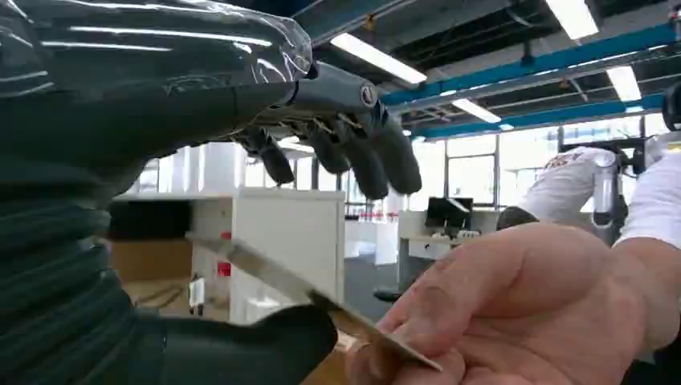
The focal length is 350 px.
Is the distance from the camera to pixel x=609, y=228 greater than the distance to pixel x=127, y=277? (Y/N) Y.
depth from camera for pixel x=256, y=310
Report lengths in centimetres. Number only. 46.3
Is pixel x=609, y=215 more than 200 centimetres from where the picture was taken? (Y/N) N.
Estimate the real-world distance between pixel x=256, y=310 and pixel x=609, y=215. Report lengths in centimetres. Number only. 159.8
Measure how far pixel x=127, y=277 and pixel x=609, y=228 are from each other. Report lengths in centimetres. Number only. 180.2
